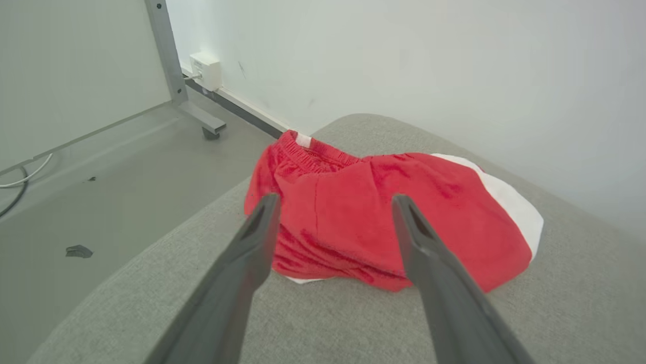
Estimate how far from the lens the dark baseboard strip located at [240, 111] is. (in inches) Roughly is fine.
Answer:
36 in
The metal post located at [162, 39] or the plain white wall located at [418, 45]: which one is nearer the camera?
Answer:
The plain white wall
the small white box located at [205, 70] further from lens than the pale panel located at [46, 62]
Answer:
Yes
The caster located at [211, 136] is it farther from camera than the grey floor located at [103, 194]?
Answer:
Yes
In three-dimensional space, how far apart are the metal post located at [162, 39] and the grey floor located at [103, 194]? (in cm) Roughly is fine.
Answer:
42 cm
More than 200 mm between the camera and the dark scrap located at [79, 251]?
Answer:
Yes
